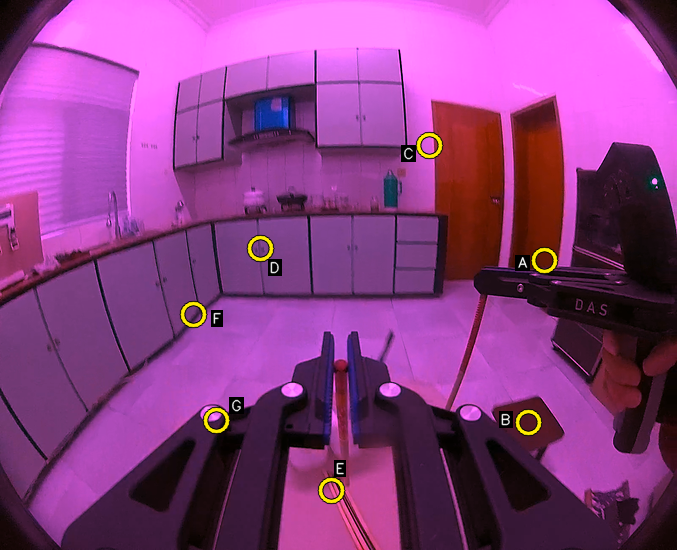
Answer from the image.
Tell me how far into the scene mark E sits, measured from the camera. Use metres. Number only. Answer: 0.30
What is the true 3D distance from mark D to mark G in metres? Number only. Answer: 2.31
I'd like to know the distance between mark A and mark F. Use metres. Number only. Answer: 3.29
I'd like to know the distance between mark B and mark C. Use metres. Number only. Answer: 2.57
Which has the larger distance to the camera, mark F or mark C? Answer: mark C
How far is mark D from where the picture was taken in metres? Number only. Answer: 2.25
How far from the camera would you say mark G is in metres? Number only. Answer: 0.06
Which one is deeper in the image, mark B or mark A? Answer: mark A
